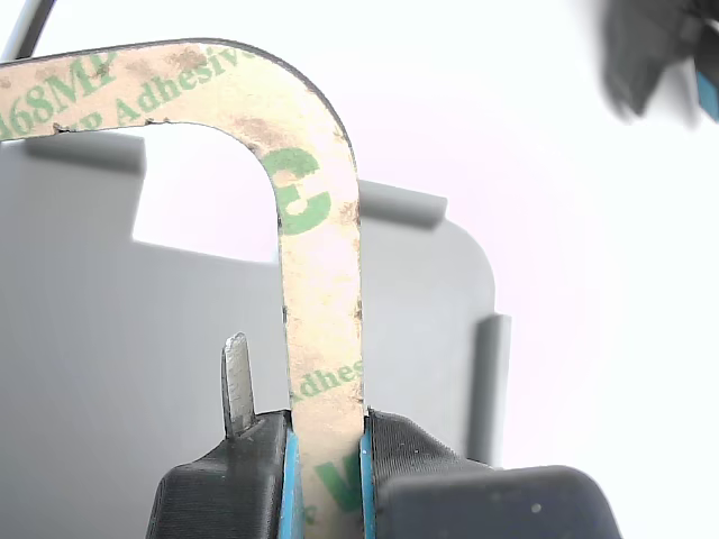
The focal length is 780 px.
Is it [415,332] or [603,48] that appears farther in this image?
[603,48]

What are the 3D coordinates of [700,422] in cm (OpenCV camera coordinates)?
(18.6, 7.7, 39.7)

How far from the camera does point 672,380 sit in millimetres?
399

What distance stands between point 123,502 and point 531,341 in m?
0.22

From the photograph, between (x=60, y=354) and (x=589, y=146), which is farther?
(x=589, y=146)

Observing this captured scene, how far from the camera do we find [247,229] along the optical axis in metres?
0.32

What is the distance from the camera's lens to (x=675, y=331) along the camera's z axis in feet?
1.34

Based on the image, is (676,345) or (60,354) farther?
(676,345)

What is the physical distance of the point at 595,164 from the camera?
423mm

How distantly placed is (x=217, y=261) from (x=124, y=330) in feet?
0.16

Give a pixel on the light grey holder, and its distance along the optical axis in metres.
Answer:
(101, 372), 0.296 metres

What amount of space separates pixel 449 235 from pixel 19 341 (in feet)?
0.63

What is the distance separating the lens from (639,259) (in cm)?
41.3

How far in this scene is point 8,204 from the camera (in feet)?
0.99

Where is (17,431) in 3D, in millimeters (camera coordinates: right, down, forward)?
(-147, 60, 282)

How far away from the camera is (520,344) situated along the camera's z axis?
0.39 m

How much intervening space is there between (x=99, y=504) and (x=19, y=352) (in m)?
0.07

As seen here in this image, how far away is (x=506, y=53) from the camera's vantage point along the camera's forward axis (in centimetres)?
42.8
